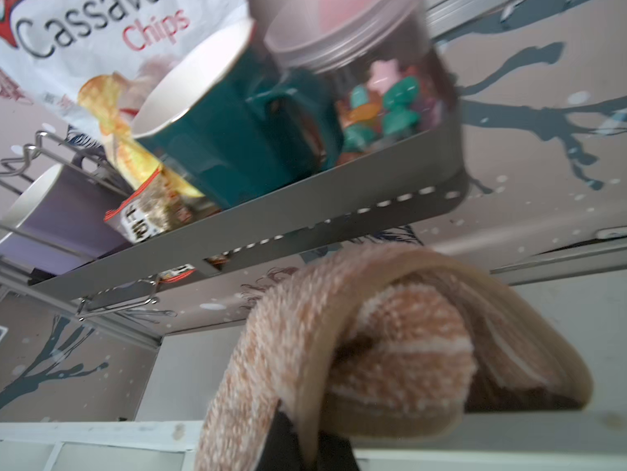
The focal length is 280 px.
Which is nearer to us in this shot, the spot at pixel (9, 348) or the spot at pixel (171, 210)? The spot at pixel (171, 210)
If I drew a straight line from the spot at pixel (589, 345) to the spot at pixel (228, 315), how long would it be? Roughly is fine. Approximately 0.65 m
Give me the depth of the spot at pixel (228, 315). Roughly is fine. Approximately 0.67 m
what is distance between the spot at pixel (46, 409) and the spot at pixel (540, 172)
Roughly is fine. Approximately 0.95 m
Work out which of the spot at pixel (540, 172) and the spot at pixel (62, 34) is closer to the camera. The spot at pixel (62, 34)
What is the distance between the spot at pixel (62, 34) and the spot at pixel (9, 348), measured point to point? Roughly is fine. Approximately 0.63 m
